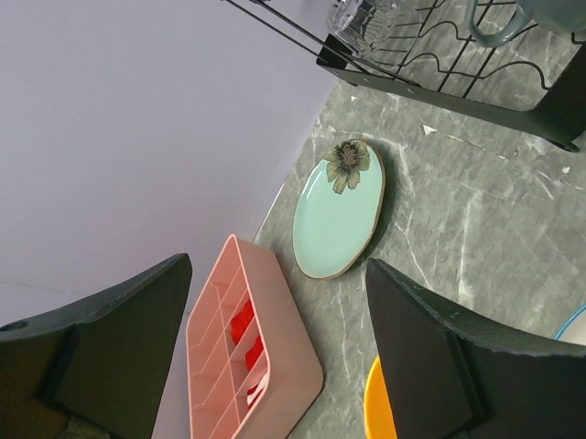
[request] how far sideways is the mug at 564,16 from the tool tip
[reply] From here, 205 mm right.
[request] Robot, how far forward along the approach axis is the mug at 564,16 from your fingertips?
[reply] Looks like 207 mm.
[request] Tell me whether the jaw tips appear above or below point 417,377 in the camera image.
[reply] The jaw tips appear above point 417,377 in the camera image.
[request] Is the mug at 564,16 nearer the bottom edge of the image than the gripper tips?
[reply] No.
